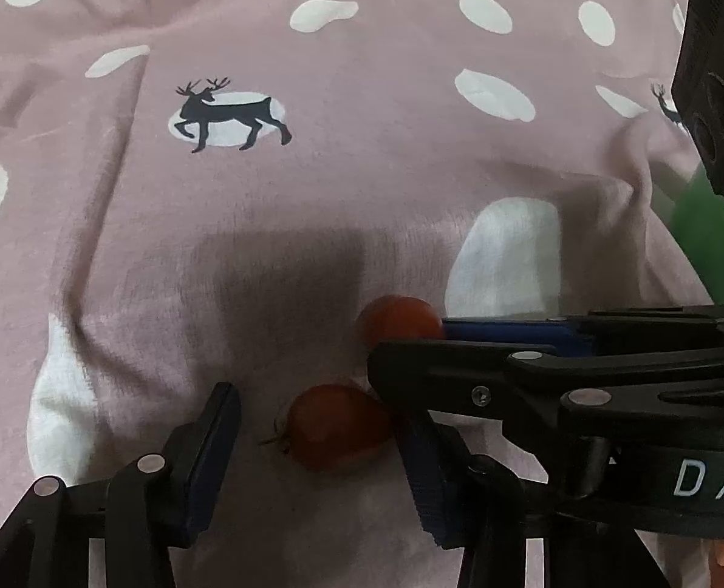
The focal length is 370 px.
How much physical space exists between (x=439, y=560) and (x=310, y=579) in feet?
0.140

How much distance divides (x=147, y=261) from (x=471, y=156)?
0.573 ft

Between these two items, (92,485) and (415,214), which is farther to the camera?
(415,214)

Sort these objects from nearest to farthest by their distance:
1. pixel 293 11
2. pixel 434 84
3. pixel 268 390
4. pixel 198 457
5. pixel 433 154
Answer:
1. pixel 198 457
2. pixel 268 390
3. pixel 433 154
4. pixel 434 84
5. pixel 293 11

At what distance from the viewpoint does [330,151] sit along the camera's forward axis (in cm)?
18.2

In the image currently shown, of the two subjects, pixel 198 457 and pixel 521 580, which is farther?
pixel 198 457

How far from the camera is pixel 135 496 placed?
5.7 centimetres

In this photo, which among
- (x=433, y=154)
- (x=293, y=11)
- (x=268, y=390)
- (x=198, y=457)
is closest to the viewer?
(x=198, y=457)

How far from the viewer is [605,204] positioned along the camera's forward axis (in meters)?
0.162

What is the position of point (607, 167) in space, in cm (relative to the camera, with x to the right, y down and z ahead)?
(18.6, -9.2, 22.4)

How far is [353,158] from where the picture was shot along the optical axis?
0.593 ft

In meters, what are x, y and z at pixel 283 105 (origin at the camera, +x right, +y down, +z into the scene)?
(-0.045, -0.115, 0.203)

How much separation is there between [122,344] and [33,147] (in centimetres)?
20.1

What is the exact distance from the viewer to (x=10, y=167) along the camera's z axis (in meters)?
0.154

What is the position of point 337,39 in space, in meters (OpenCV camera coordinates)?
(-0.014, -0.212, 0.259)

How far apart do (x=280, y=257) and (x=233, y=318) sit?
2.4 centimetres

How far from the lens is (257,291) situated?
4.39 inches

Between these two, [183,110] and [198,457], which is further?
[183,110]

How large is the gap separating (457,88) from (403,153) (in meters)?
0.105

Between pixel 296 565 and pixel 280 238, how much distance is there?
108mm

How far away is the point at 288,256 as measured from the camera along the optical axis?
0.380ft

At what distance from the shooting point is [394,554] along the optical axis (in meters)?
0.100

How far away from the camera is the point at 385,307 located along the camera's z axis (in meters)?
0.120
